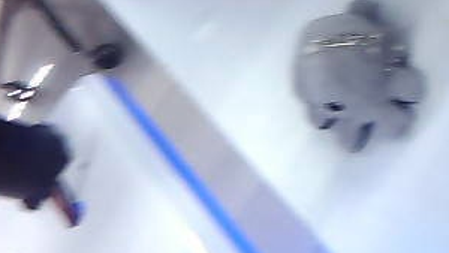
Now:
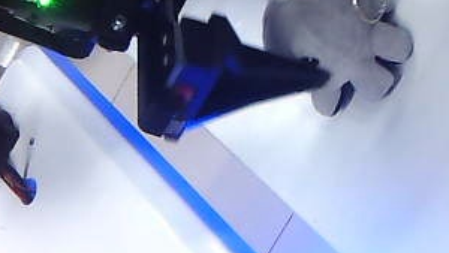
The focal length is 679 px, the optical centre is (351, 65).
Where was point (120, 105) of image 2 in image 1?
[173, 137]
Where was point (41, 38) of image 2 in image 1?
moved
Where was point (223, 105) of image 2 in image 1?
moved
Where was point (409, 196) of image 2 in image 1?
out of view
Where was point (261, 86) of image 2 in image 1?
moved
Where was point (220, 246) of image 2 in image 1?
out of view
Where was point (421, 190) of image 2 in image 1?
out of view
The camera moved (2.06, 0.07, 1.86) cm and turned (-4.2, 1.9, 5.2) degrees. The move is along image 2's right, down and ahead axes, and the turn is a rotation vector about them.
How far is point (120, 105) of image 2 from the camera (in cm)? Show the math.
Same point in image 1: (173, 137)
Lens distortion: small
Without the rotation = (173, 137) rotated by (4.2, -1.9, -5.2) degrees = (155, 104)
Parallax in x = 155 − 120 = 35 px
Pixels from centre = 155 − 351 = -196 px
Depth = (focal length × move right − pixels from centre × move ahead) ÷ parallax = (679 × 2.06 − (-196) × 1.86) ÷ 35 = (1398.74 − (-364.56)) ÷ 35 = 1763.3 ÷ 35 = 50.4 cm
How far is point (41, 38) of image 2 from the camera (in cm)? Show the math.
Same point in image 1: it moved, so can't triangulate
Depth by eye ≈ 29.7 cm
